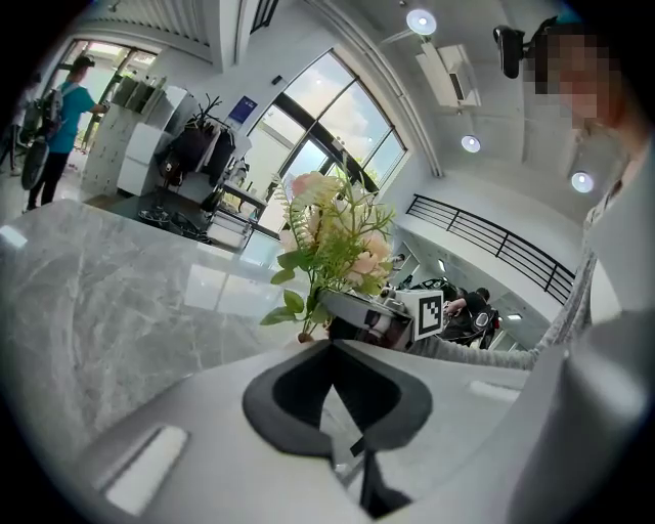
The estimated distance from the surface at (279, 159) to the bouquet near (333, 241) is 3.46 m.
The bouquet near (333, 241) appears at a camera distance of 0.17 m.
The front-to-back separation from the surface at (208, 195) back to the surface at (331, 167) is 1.24 m.
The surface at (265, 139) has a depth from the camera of 2.41 m.
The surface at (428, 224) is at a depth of 4.02 m.
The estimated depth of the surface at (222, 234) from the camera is 2.16 m.
